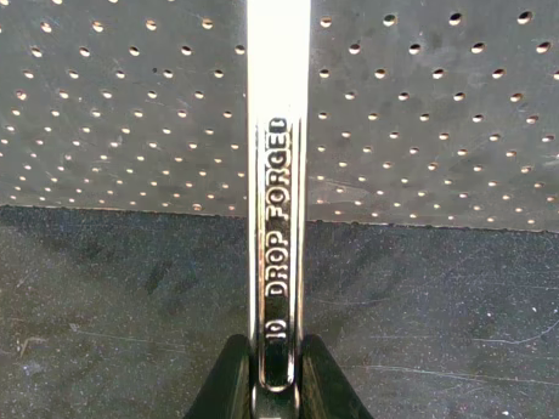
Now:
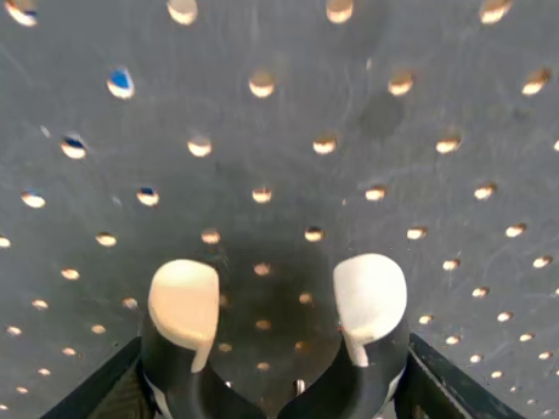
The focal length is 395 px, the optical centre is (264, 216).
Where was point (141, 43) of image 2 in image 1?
out of view
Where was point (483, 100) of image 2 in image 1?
out of view
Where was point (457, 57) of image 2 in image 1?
out of view
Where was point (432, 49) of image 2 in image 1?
out of view
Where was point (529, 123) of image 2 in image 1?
out of view
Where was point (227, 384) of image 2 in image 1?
on the gripper
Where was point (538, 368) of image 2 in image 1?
out of view
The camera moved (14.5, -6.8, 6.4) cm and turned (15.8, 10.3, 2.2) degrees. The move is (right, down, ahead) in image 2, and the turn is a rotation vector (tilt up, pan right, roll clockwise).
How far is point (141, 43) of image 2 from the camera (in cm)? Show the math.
Match in image 1: out of view, so can't triangulate
Estimated depth ≈ 7.2 cm
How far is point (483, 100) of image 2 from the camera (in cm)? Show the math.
Match in image 1: out of view, so can't triangulate
Estimated depth ≈ 7.9 cm
